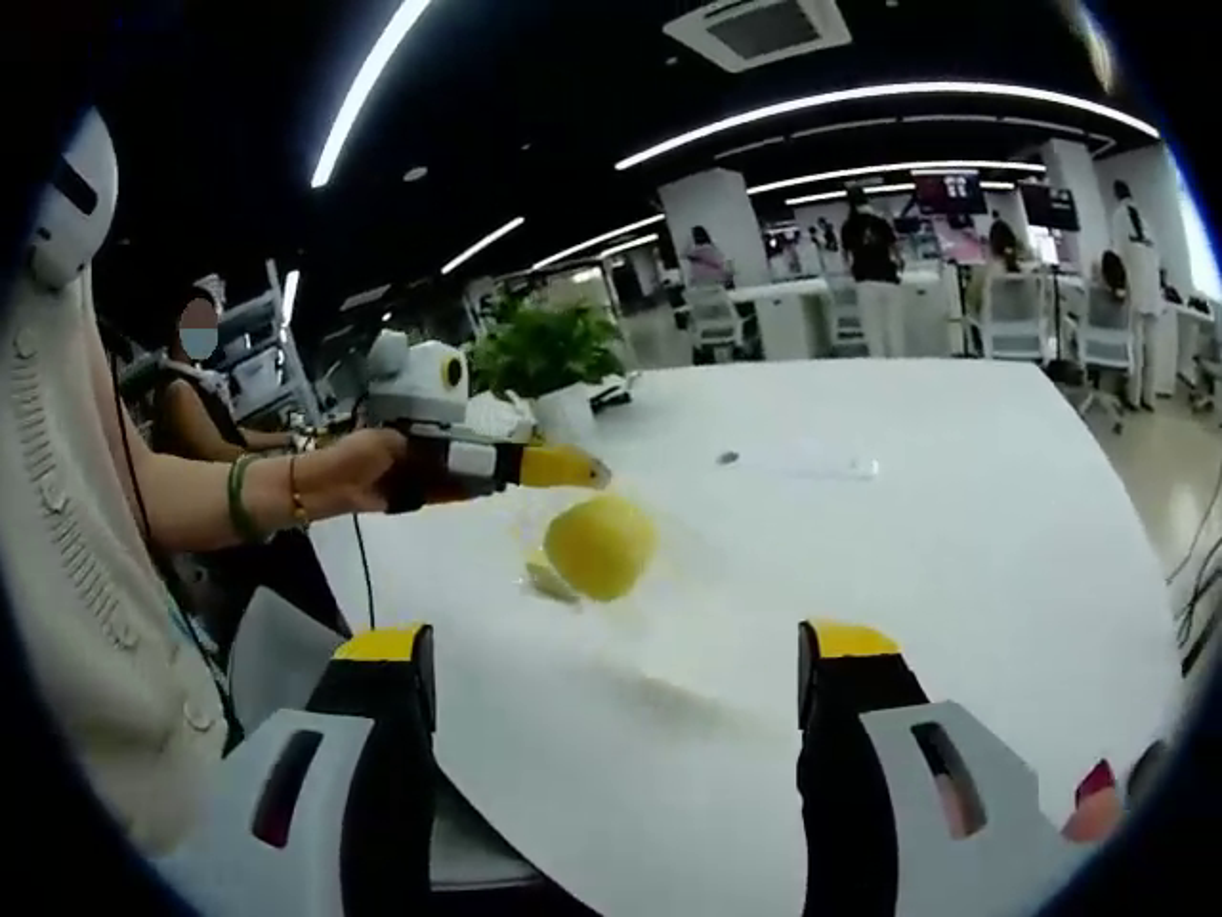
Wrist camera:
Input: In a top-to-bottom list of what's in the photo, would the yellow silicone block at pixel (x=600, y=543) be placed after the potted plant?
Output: yes
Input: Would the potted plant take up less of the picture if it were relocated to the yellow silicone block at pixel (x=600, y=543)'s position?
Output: no
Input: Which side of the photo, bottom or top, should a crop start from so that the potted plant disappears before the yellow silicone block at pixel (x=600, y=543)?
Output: top
